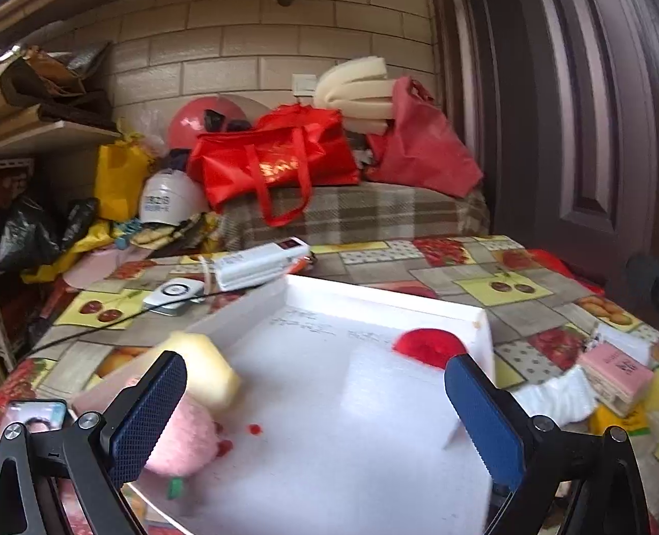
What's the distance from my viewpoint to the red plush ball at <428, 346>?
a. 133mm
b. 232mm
b
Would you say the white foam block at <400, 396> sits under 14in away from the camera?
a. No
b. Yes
b
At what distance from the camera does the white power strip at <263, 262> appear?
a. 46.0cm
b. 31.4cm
a
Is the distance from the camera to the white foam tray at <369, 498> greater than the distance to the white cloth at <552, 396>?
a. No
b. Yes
a
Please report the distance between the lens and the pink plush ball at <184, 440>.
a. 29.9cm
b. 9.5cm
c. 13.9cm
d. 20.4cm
c
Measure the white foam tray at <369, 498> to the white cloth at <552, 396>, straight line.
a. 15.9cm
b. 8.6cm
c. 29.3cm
a
